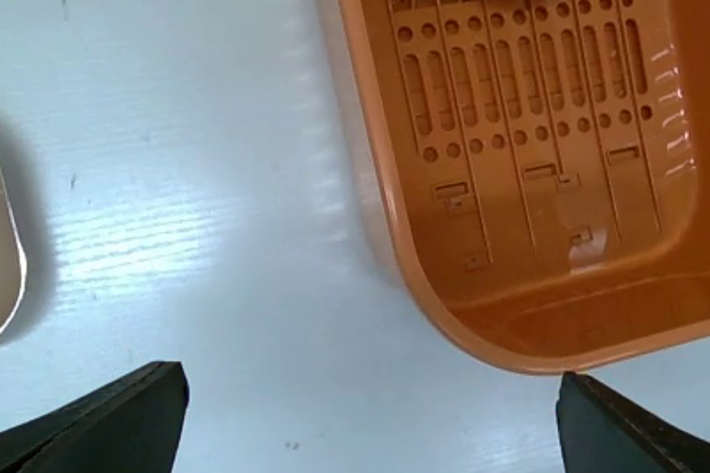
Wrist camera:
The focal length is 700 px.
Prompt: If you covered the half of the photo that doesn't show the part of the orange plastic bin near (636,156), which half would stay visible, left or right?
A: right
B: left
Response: A: right

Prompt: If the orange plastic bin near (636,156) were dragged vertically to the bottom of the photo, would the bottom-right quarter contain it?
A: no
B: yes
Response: B: yes

